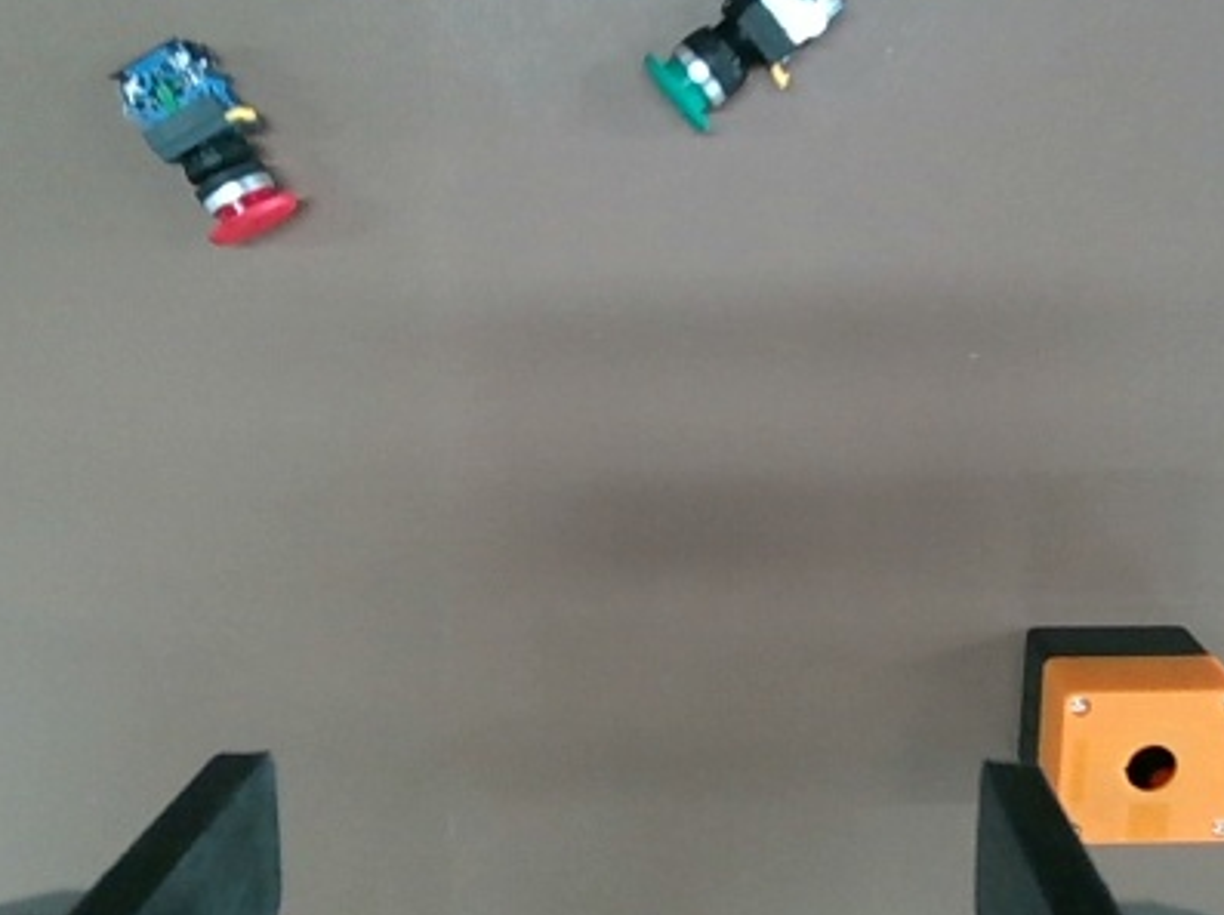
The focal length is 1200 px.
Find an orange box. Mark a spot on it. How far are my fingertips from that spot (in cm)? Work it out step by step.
Where the fingertips would meet: at (638, 787), depth ≈ 16.4 cm
Orange box: at (1136, 719), depth ≈ 49.2 cm
Ahead = object depth - fingertip depth = 49.2 - 16.4 = 32.8 cm
Right of the fingertips ≈ 18.4 cm
Down from the fingertips ≈ 9.2 cm
Distance = sqrt(ahead^2 + right^2 + down^2) = sqrt(32.8^2 + 18.4^2 + 9.2^2) = 38.7 cm
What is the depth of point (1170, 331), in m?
0.521
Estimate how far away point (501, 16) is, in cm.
49.1
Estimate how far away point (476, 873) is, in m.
0.575
